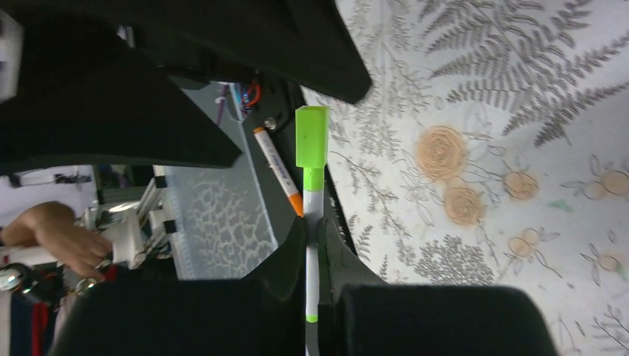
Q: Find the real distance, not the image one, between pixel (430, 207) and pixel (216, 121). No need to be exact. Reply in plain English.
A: The real-world distance between pixel (430, 207) and pixel (216, 121) is approximately 37 cm.
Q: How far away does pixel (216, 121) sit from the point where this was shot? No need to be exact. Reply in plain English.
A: The camera sees pixel (216, 121) at a depth of 50 cm.
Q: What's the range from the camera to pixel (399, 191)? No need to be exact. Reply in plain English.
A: The camera sees pixel (399, 191) at a depth of 26 cm.
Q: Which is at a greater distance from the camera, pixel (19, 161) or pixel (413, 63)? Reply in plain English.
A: Of the two, pixel (19, 161) and pixel (413, 63), the farther is pixel (413, 63).
